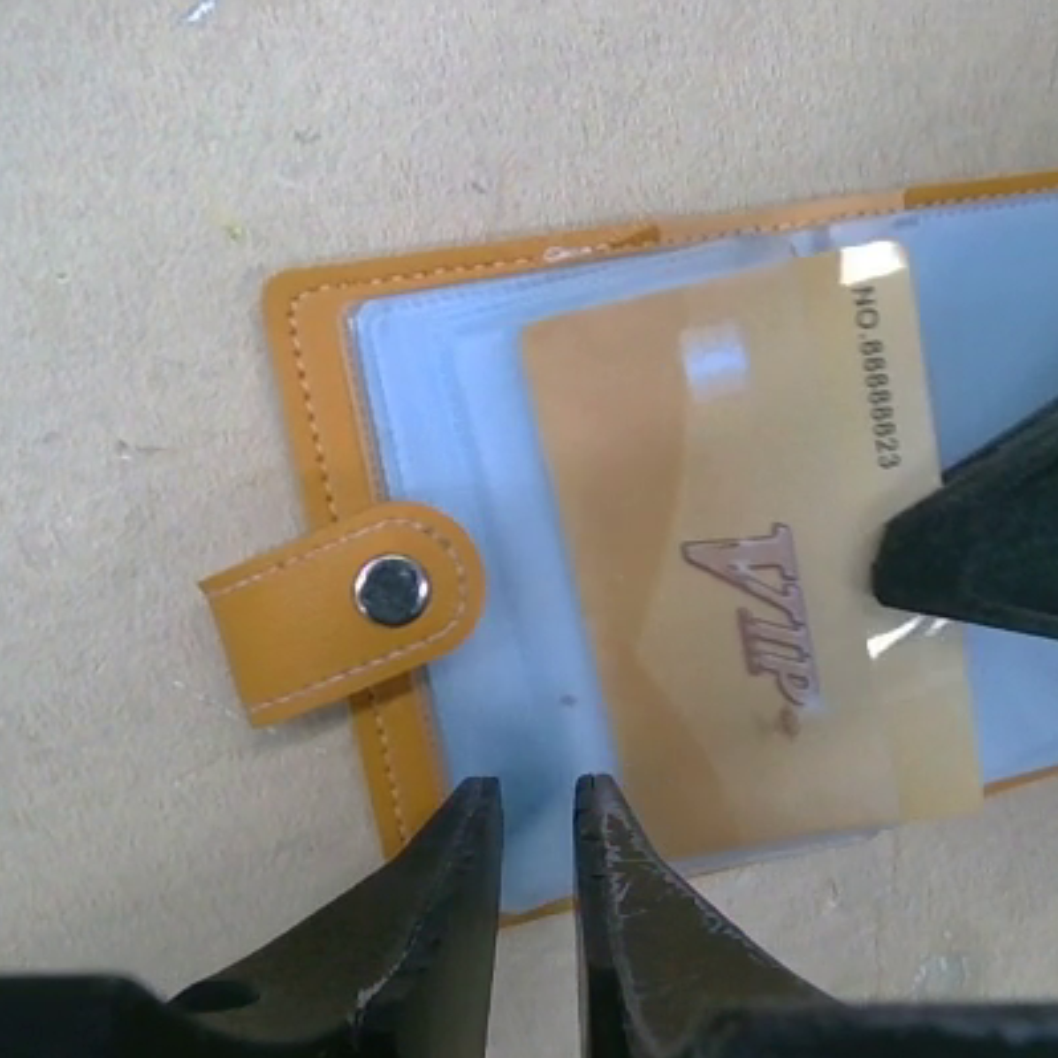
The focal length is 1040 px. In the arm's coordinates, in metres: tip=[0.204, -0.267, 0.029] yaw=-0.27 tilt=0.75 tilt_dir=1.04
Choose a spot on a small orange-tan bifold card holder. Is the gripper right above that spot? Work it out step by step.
Small orange-tan bifold card holder: pixel (608, 460)
Going straight down, the gripper lands at: (524, 783)
Gap right in the image ≈ 0.011 m
Gap up in the image ≈ 0.049 m
Image right, in the arm's axes = (cos(yaw), sin(yaw)) = (cos(-0.27), sin(-0.27)) = (0.964, -0.267)
Image up, in the arm's axes = (-sin(yaw), cos(yaw)) = (0.267, 0.964)
Move = gap right · image right + gap up · image up = 0.011 · (0.964, -0.267) + 0.049 · (0.267, 0.964) = (0.024, 0.044) m
Goal = tip + move = (0.204, -0.267) + (0.024, 0.044) = (0.228, -0.223) m
Length of the move = √(0.024² + 0.044²) = 0.050 m
Lined up (within 0.02 m)? 0.050 ≥ 0.02, so no
